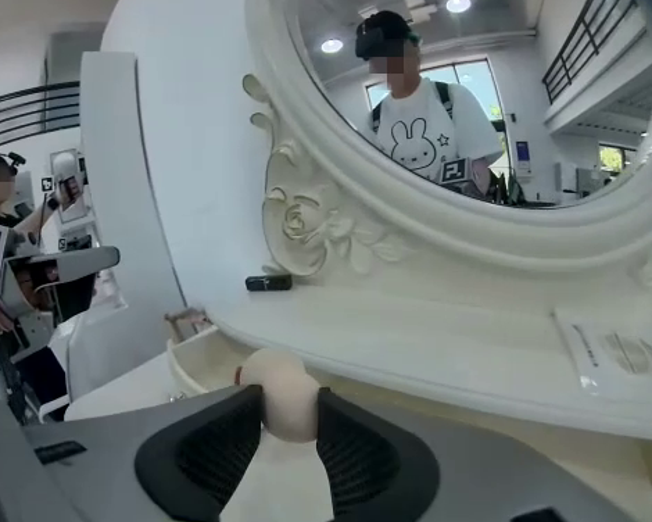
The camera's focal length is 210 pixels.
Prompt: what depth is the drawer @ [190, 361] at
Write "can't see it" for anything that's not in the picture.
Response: About 8.9 inches.

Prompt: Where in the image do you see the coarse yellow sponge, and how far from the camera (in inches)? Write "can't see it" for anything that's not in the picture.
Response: can't see it

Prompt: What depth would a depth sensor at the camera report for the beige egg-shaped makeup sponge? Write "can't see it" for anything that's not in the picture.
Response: About 3.5 inches.

